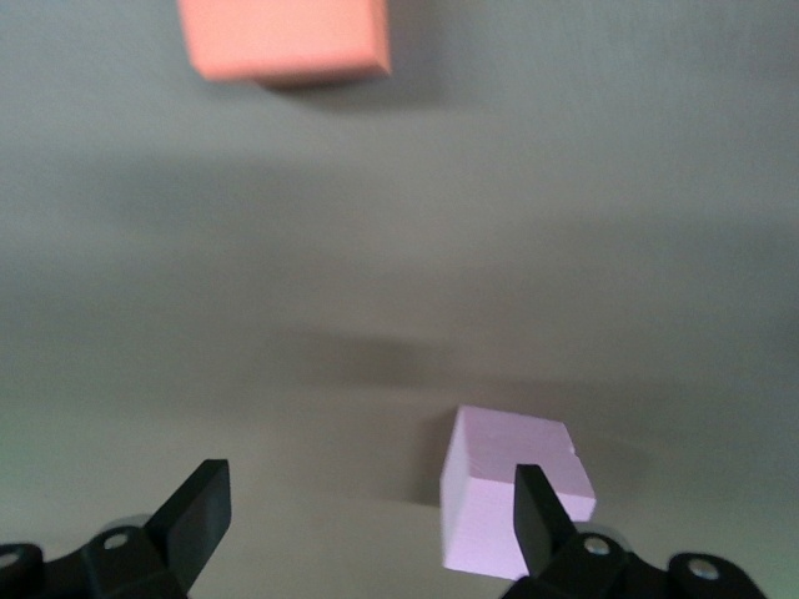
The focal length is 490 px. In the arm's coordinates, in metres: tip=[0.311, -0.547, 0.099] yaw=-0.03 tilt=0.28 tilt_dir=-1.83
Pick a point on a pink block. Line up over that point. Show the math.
Pink block: pixel (492, 442)
Spot straight below the gripper: (396, 351)
Offset right in the image ~ 0.050 m
Offset up in the image ~ -0.035 m
Image right, in the arm's axes = (cos(yaw), sin(yaw)) = (cos(-0.03), sin(-0.03)) = (1.000, -0.030)
Image up, in the arm's axes = (-sin(yaw), cos(yaw)) = (0.030, 1.000)
Move = offset right * image right + offset up * image up = 0.050 * (1.000, -0.030) + (-0.035) * (0.030, 1.000) = (0.049, -0.037) m
Goal = tip + move = (0.311, -0.547) + (0.049, -0.037) = (0.360, -0.584) m
Length of the move = sqrt(0.049**2 + (-0.037)**2) = 0.061 m
Lined up to begin with (within 0.02 m)? 0.061 >= 0.02, so no
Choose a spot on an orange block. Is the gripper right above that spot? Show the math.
Orange block: pixel (276, 43)
Spot straight below the gripper: (396, 351)
Offset right in the image ~ -0.031 m
Offset up in the image ~ 0.142 m
Image right, in the arm's axes = (cos(yaw), sin(yaw)) = (cos(-0.03), sin(-0.03)) = (1.000, -0.030)
Image up, in the arm's axes = (-sin(yaw), cos(yaw)) = (0.030, 1.000)
Move = offset right * image right + offset up * image up = -0.031 * (1.000, -0.030) + 0.142 * (0.030, 1.000) = (-0.027, 0.143) m
Goal = tip + move = (0.311, -0.547) + (-0.027, 0.143) = (0.284, -0.404) m
Length of the move = sqrt((-0.027)**2 + 0.143**2) = 0.146 m
Lined up (within 0.02 m)? 0.146 >= 0.02, so no
